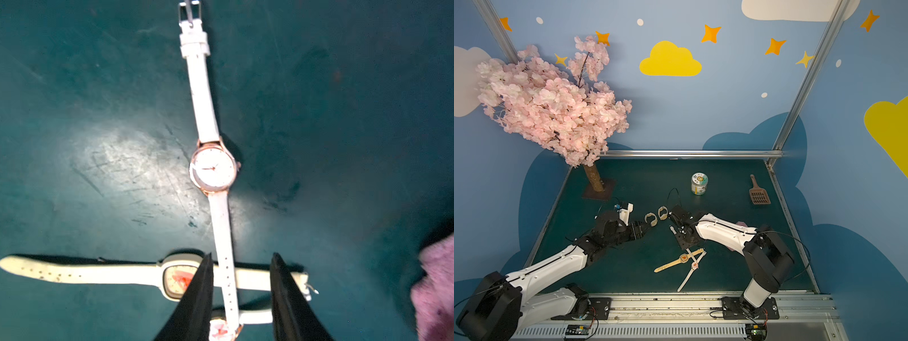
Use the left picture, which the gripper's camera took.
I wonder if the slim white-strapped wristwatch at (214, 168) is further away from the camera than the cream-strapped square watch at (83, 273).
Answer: no
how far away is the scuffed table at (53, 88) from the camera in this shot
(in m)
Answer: 0.120
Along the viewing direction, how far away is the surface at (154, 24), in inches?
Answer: 4.3
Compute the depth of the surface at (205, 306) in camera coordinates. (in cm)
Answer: 8.3
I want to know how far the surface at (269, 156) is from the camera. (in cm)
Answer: 12.8
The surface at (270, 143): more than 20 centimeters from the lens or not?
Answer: no
